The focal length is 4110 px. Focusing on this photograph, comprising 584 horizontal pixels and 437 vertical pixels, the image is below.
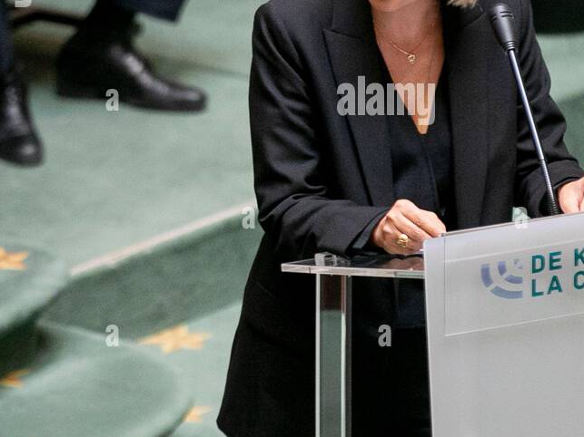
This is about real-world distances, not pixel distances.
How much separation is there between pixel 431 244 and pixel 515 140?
2.58ft

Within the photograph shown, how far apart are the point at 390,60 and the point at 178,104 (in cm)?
470

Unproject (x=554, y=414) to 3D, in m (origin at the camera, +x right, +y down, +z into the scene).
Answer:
(0.31, 0.23, 4.90)

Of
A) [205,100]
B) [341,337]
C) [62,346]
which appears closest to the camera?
[341,337]

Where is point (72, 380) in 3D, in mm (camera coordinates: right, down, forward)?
(-434, 320, 8136)

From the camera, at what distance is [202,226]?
889 centimetres

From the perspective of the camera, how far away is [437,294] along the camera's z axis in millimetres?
4629

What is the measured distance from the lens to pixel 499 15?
5.15 meters

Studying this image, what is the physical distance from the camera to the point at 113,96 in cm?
998

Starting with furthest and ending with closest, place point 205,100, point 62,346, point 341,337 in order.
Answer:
point 205,100
point 62,346
point 341,337

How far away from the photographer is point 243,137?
31.9 feet

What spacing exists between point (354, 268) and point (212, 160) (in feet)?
15.9

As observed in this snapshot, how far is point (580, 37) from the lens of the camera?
10963 millimetres

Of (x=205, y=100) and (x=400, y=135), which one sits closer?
(x=400, y=135)

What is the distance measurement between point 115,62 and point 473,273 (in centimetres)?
535

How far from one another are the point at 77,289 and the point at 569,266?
3.89 meters

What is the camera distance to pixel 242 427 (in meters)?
5.40

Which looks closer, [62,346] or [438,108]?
[438,108]

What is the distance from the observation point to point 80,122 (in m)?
9.82

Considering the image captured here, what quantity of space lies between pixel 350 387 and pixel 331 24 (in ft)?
1.70

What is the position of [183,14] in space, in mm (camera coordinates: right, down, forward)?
(-288, -546, 10954)

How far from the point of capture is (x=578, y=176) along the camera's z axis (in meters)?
5.33

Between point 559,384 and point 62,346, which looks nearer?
point 559,384
